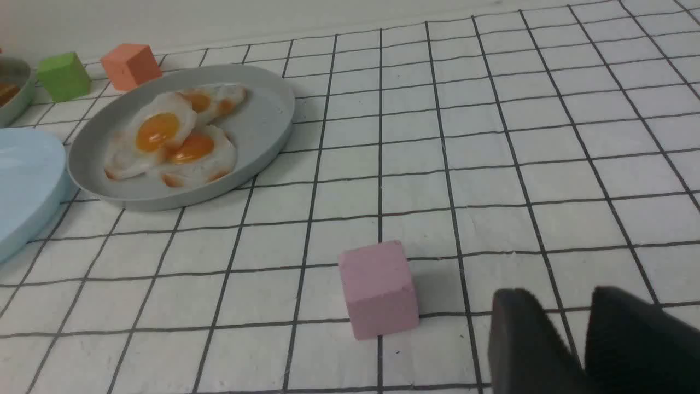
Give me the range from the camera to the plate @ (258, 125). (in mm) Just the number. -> 431
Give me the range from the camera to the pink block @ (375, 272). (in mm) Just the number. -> 250
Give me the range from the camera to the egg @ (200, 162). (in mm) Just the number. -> 391
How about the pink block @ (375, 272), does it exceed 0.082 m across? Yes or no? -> No
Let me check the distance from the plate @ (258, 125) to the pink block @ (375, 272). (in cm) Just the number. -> 23.0
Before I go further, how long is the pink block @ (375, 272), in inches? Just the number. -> 1.9
